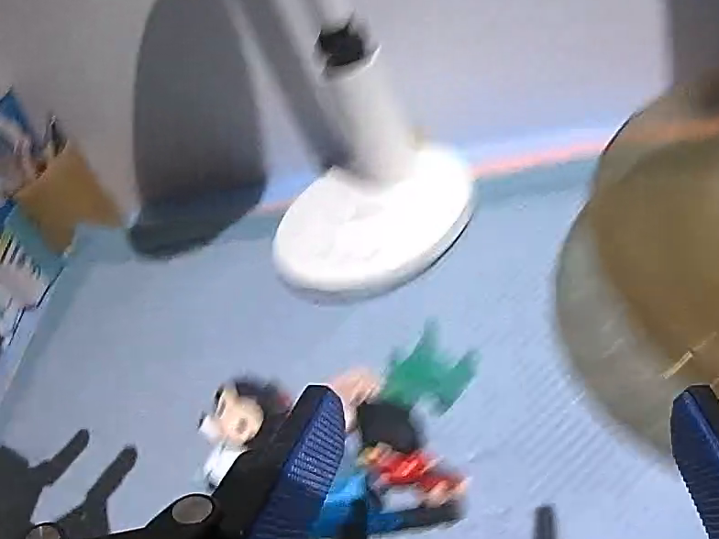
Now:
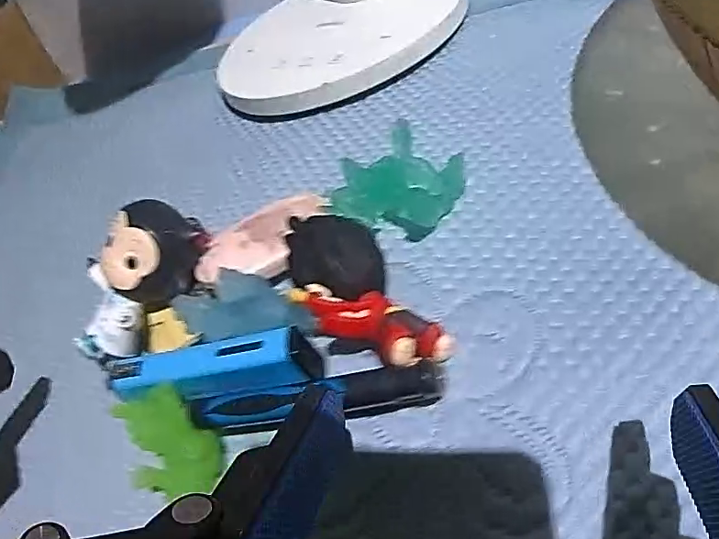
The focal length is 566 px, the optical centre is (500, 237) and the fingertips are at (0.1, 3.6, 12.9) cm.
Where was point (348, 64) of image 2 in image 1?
[383, 261]
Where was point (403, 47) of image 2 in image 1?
[426, 248]
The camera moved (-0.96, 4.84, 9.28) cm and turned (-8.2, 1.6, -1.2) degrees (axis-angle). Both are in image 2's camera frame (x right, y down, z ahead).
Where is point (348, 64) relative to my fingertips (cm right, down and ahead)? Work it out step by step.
Match in image 1: (383, 261)
Lens distortion: too large to triangulate
Depth ≈ 26.6 cm
Right of the camera ≈ -7.6 cm
Down from the camera ≈ -8.7 cm
Offset = (right, down, depth) - fingertips = (-7.6, -8.7, 26.6) - (0.1, 3.6, 12.9) = (-7.7, -12.3, 13.7) cm
Would the fingertips close on that exact spot? no
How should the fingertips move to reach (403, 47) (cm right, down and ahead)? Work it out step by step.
Match in image 1: (426, 248)
Lens distortion: too large to triangulate
Depth ≈ 26.6 cm
Right of the camera ≈ -4.8 cm
Down from the camera ≈ -9.4 cm
Offset = (right, down, depth) - fingertips = (-4.8, -9.4, 26.6) - (0.1, 3.6, 12.9) = (-4.9, -13.0, 13.7) cm
Would the fingertips close on that exact spot? no
